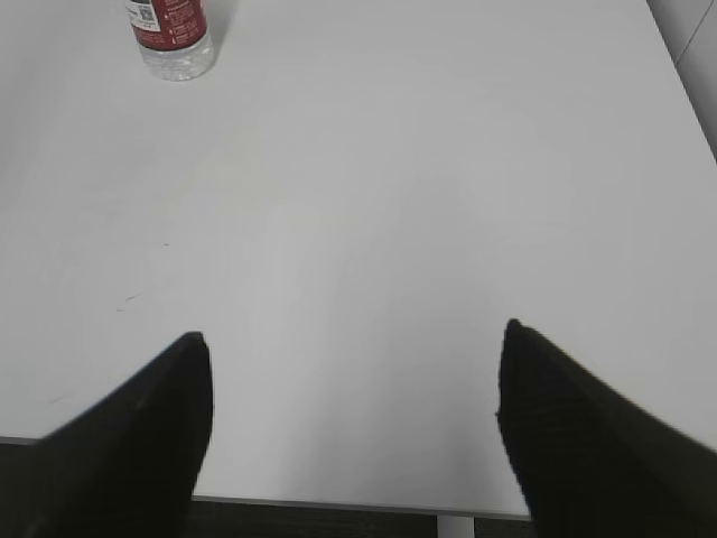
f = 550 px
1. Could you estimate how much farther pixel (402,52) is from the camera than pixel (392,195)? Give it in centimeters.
10.2 cm
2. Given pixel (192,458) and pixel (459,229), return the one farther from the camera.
Pixel (459,229)
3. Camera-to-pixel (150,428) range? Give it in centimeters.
8.7 cm
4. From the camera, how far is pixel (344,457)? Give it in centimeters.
32.0 cm
